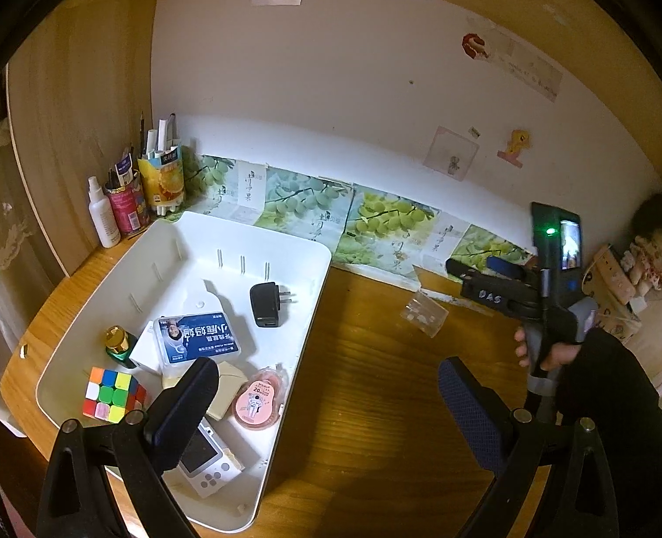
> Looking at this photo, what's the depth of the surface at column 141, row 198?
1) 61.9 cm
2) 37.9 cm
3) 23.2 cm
2
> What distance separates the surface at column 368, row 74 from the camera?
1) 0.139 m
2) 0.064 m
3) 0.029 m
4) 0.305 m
4
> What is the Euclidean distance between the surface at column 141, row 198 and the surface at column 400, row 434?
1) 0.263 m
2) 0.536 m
2
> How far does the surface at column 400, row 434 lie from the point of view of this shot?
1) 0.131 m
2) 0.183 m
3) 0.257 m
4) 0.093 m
3
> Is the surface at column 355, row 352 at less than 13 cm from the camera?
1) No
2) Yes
1
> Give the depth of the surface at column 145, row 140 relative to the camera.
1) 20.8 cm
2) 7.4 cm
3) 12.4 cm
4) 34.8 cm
4
